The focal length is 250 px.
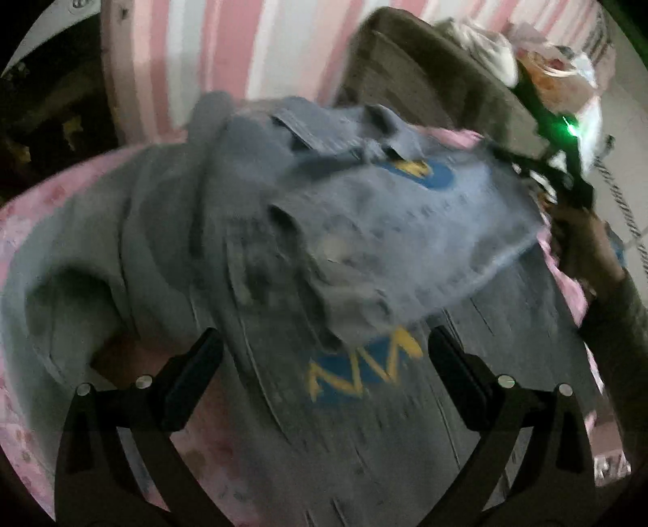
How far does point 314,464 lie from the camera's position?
0.338 ft

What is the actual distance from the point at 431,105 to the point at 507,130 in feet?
0.683

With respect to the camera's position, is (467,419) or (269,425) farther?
(269,425)

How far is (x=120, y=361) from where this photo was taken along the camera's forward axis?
10.8cm

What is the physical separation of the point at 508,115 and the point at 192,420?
0.734m

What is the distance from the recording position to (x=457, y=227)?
198mm

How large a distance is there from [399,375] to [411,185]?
0.148 meters

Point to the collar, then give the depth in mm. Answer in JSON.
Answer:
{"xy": [324, 134], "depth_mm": 208}

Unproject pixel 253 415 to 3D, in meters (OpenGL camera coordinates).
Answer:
(-0.036, -0.080, -0.108)

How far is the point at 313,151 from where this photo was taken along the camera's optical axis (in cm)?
19.4

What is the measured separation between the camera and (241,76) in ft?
1.793

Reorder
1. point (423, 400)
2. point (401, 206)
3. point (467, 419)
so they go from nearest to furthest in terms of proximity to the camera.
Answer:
point (467, 419)
point (423, 400)
point (401, 206)

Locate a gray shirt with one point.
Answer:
[251,227]

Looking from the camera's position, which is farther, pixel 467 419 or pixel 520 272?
pixel 520 272

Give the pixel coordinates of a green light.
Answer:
(571, 128)

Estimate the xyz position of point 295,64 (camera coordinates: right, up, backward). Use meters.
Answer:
(-0.085, 0.593, -0.581)

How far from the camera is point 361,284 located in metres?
0.146

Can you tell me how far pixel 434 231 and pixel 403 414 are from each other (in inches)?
5.38

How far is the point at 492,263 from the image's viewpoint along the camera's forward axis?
0.210 metres

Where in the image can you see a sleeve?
[73,292]

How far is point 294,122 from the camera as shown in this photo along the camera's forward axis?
202mm
